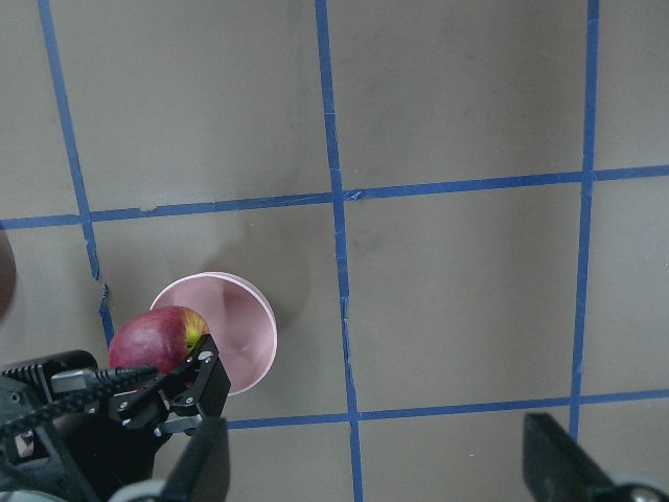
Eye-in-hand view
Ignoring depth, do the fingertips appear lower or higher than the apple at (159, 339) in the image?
lower

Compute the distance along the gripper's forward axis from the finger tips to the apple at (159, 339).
18.3 cm

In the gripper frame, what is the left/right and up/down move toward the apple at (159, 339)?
14.0 cm to the left, 2.3 cm down

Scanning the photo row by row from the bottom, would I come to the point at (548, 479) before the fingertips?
yes

